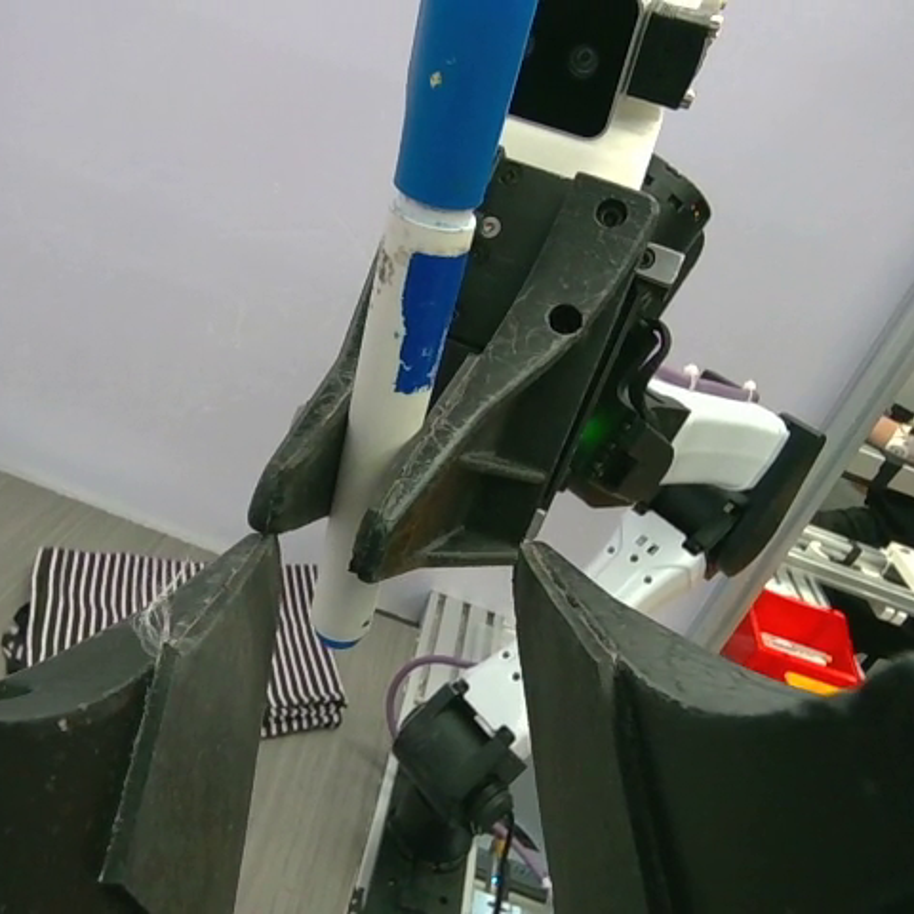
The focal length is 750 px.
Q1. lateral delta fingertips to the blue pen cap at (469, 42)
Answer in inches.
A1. 0.4 in right, more or less.

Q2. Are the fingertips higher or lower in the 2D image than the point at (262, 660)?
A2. The fingertips are higher in the 2D image.

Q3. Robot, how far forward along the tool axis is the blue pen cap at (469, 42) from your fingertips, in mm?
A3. Something like 25 mm.

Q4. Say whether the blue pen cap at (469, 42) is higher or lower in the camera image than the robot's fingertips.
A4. In the camera image, the blue pen cap at (469, 42) appears higher than the robot's fingertips.

